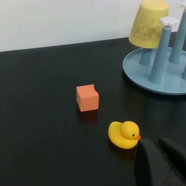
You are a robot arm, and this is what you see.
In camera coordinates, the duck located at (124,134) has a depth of 15.3 in.
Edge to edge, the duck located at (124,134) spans 2.0 in.
